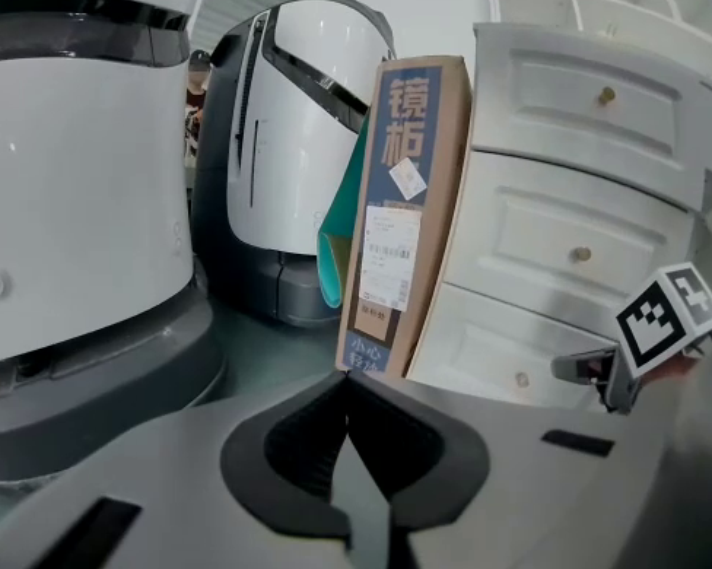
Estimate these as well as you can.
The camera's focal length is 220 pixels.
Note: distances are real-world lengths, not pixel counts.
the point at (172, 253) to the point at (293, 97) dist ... 45.7 centimeters
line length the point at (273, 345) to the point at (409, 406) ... 58.6 centimeters
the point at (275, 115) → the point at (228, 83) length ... 29.2 centimeters
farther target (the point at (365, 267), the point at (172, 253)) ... the point at (365, 267)
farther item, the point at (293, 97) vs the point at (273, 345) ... the point at (273, 345)
